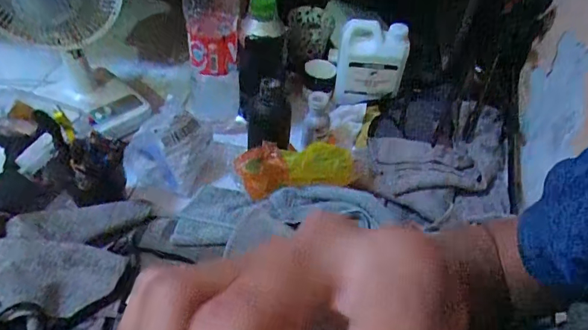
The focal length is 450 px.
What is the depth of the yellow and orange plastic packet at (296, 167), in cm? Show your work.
Opposite edges: (238, 175), (353, 156)
Physical span ≈ 16.9 cm
Apparent span = √((353 - 238)² + (175 - 156)²) = 117 px
Depth = focal length · physical span / apparent span = 450 · 16.9 / 117 = 65.0 cm
